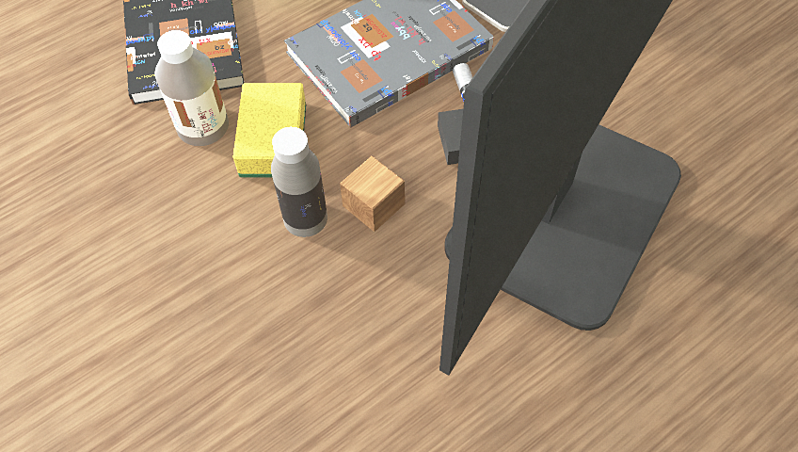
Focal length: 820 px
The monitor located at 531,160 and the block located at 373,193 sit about 30.6 centimeters from each other.
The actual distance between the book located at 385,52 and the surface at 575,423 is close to 43.9 centimeters.
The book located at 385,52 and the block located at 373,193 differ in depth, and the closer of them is the block.
